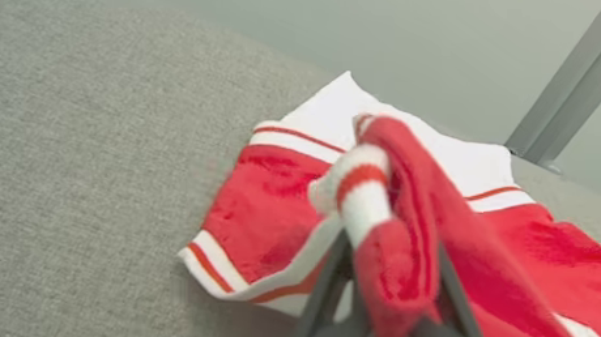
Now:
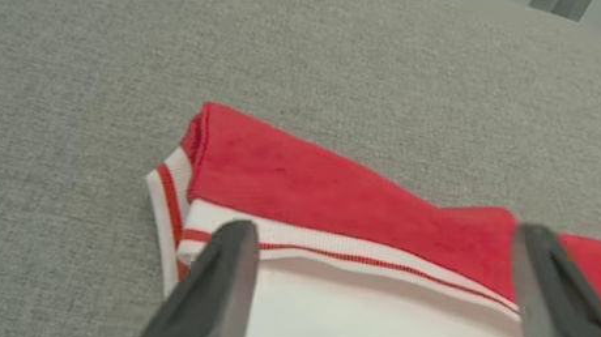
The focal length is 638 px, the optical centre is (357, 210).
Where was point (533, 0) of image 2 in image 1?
[508, 143]
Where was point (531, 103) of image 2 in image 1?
hidden
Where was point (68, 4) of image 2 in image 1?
[70, 149]
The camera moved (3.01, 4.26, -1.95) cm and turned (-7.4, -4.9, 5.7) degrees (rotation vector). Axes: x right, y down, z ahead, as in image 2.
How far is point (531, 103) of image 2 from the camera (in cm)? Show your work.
In image 1: hidden, so can't triangulate
Depth ≈ 33.1 cm
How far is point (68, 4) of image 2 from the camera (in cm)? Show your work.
In image 1: (70, 149)
Lens distortion: small
Without the rotation = (70, 149) rotated by (7.4, 4.9, -5.7) degrees = (120, 94)
Shift in y = 94 - 4 = 90 px
Pixels from centre = 94 - 210 = -116 px
Depth = (focal length · move down - pixels from centre · move ahead) / shift = (638 · 4.26 - (-116) · (-1.95)) / 90 = (2717.88 - 226.2) / 90 = 2491.68 / 90 = 27.7 cm
